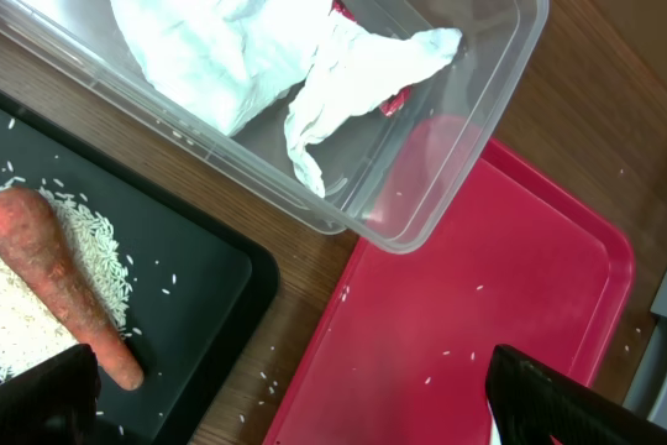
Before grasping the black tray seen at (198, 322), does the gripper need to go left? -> Yes.
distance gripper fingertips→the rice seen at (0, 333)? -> 0.241 meters.
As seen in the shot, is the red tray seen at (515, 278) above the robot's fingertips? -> Yes.
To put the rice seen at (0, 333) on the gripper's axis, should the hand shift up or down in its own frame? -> Down.
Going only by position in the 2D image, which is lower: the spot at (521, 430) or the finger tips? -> The spot at (521, 430).
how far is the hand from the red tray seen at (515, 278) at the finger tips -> 0.345 meters.
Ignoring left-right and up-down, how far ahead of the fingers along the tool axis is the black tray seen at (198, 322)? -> 0.157 meters.
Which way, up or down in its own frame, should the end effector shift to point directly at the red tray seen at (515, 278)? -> Down.
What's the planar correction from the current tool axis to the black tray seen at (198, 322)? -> Left by 0.070 meters and down by 0.118 meters.
